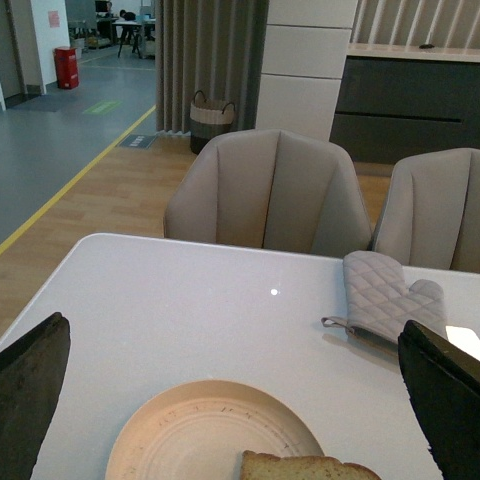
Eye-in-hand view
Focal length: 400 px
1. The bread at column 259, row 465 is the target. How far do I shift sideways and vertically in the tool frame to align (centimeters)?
5.8 cm to the right, 33.4 cm down
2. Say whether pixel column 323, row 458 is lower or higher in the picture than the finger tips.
lower
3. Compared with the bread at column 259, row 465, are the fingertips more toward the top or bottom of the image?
top
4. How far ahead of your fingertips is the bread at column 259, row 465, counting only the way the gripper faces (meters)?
0.164 m
